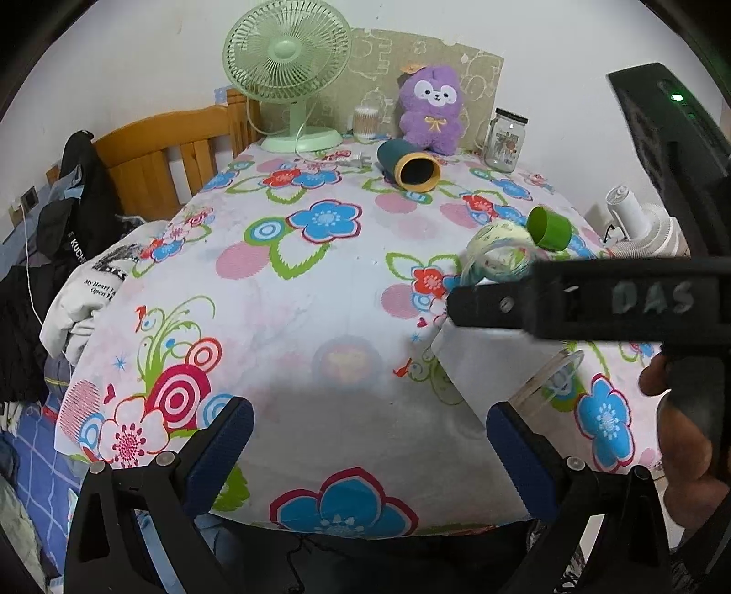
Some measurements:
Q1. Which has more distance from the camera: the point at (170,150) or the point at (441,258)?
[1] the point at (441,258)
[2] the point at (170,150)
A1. 2

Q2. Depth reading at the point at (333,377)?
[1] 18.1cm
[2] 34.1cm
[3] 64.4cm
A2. 1

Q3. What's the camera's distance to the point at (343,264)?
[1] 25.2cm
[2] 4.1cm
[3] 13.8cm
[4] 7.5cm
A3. 1

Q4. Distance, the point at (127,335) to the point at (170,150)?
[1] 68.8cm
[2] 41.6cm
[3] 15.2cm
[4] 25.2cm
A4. 1

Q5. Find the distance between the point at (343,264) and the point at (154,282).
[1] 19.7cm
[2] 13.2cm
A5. 1

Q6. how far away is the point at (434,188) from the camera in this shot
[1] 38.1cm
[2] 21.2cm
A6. 1

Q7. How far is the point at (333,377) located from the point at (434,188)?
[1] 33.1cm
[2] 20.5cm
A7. 1

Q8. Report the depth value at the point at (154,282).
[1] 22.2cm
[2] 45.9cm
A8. 1

